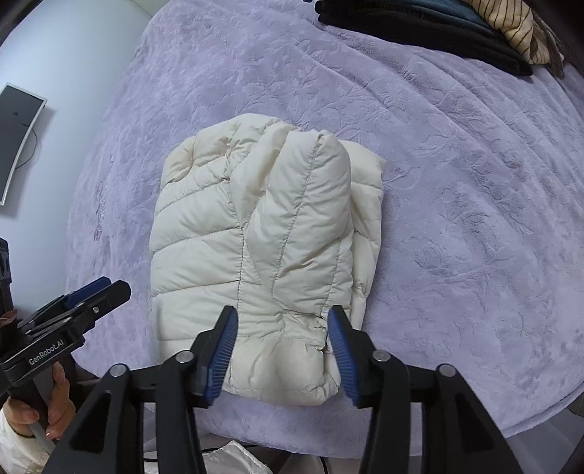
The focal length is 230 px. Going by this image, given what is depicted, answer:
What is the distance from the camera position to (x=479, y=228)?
18.3 cm

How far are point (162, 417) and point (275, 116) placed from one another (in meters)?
0.314

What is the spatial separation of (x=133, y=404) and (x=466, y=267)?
10.44 inches

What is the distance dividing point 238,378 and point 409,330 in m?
0.156

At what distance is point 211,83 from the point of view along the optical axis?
0.369m

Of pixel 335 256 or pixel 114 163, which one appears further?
pixel 114 163

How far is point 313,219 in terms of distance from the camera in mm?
148

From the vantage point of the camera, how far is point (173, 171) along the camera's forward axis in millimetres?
239

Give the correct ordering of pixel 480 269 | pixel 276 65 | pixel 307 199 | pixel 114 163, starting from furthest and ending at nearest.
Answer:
pixel 114 163
pixel 276 65
pixel 480 269
pixel 307 199

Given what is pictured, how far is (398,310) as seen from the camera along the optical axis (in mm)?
193

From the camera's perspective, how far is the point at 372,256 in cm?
18.0

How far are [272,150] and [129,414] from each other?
0.174 m

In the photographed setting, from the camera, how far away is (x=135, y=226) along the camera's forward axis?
34.7 cm

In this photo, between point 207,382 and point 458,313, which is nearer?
point 207,382

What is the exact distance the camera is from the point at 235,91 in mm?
318

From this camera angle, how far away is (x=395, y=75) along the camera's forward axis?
23.0 cm

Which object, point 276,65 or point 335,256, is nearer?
point 335,256

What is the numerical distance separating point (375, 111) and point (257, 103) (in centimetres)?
16.2

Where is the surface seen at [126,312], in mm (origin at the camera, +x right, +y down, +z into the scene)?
(-294, 130, 323)

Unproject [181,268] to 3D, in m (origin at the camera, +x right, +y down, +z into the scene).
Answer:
(-0.096, 0.027, 0.185)

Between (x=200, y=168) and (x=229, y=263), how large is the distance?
10.6 centimetres

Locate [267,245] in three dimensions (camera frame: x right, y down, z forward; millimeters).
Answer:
(-17, 6, 160)

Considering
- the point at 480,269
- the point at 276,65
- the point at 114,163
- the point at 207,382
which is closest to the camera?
the point at 207,382
